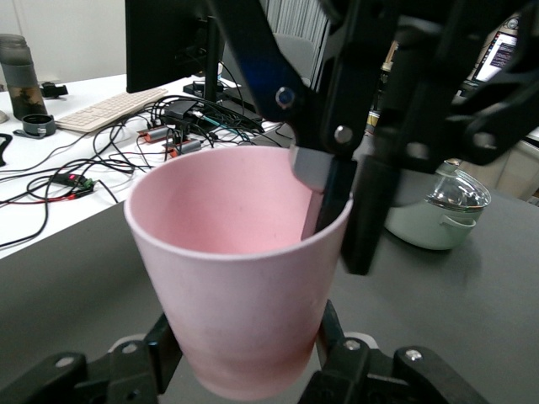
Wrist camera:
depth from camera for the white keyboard 97 cm.
